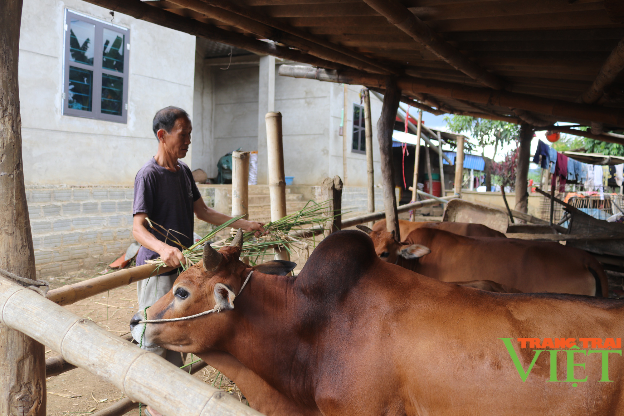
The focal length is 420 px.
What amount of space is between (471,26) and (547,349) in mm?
2306

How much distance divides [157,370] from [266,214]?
884 centimetres

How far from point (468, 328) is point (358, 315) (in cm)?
46

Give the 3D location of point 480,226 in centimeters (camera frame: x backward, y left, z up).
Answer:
(-598, -240, -26)

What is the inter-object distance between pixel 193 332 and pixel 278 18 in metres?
2.44

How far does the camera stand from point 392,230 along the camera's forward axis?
5035 mm

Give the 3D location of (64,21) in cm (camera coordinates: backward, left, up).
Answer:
(-672, 396, 299)

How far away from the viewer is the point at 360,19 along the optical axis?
3088mm

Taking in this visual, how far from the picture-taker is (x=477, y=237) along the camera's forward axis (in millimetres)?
4422

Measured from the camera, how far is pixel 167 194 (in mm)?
2926

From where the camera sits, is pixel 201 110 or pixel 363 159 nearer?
pixel 201 110

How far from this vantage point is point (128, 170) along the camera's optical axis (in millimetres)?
7668

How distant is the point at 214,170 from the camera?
40.1 feet

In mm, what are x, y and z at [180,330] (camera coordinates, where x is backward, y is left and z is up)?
(-2055, 645, -598)

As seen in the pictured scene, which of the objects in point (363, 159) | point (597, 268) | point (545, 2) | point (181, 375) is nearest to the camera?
point (181, 375)

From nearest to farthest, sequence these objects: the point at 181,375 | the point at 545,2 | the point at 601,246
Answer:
the point at 181,375 → the point at 545,2 → the point at 601,246

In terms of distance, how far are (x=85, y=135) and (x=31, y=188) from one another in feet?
4.09

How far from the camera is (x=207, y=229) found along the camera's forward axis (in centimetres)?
848

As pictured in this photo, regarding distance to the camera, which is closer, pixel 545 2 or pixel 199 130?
pixel 545 2

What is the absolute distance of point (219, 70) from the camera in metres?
12.1

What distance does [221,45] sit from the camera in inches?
436

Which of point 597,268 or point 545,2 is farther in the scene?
point 597,268

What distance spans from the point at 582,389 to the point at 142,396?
1.55 m
